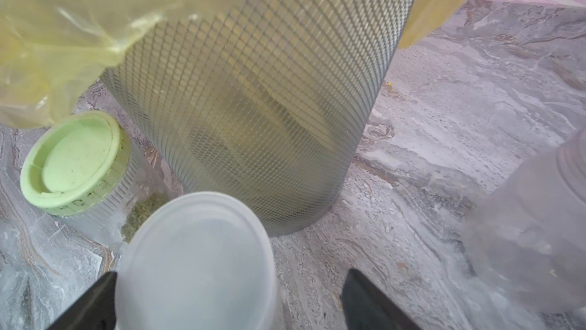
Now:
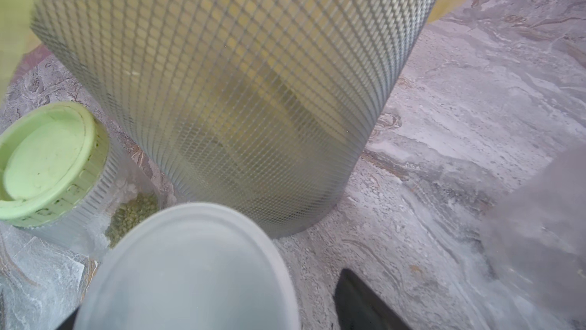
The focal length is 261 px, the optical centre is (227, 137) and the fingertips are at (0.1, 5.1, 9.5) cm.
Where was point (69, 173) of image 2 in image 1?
[99, 171]
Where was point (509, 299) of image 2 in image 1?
[486, 295]
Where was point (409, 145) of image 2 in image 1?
[400, 153]
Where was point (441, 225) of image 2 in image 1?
[427, 227]
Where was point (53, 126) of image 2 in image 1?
[84, 131]
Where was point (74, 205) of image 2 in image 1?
[101, 198]
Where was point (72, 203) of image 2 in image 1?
[100, 197]
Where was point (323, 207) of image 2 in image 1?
[319, 208]
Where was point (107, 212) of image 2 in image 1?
[124, 210]
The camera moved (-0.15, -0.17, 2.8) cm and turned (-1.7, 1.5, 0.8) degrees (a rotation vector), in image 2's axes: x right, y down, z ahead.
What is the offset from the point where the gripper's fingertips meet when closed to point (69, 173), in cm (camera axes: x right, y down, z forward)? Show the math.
Match in image 1: (99, 171)
Lens distortion: small
Corrected for the turn = (99, 171) rotated by (1.7, -1.5, -0.8) degrees = (91, 165)
Disparity in x = 91 - 69 = 22 px
Pixels from centre = 91 - 227 = -136 px
Depth = (focal length · move right - pixels from centre · move ahead) / disparity = (261 · (-0.15) - (-136) · 2.8) / 22 = (-39.15 - (-380.8)) / 22 = 341.65 / 22 = 15.5 cm
Right of the camera = (x - centre x) · depth / focal length = (69 - 227) · 15.5 / 261 = -9.4 cm
Down from the camera = (y - centre y) · depth / focal length = (173 - 137) · 15.5 / 261 = 2.1 cm
From the fingertips = (right, down, depth) - fingertips = (-9.4, 2.1, 15.5) - (0.1, 5.1, 9.5) = (-9.5, -3.0, 6.0) cm
Between the fingers? no
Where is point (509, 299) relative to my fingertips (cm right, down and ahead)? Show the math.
Match in image 1: (486, 295)
Lens distortion: small
Corrected for the turn = (486, 295) rotated by (1.7, -1.5, -0.8) degrees = (471, 277)
Disparity in x = 471 - 509 = -38 px
Pixels from centre = 471 - 227 = 244 px
Depth = (focal length · move right - pixels from centre · move ahead) / disparity = (261 · (-0.15) - 244 · 2.8) / (-38) = (-39.15 - 683.2) / (-38) = -722.35 / (-38) = 19.0 cm
Right of the camera ≈ 20.6 cm
Down from the camera ≈ 11.1 cm
From the fingertips = (right, down, depth) - fingertips = (20.6, 11.1, 19.0) - (0.1, 5.1, 9.5) = (20.5, 6.0, 9.5) cm
Between the fingers? no
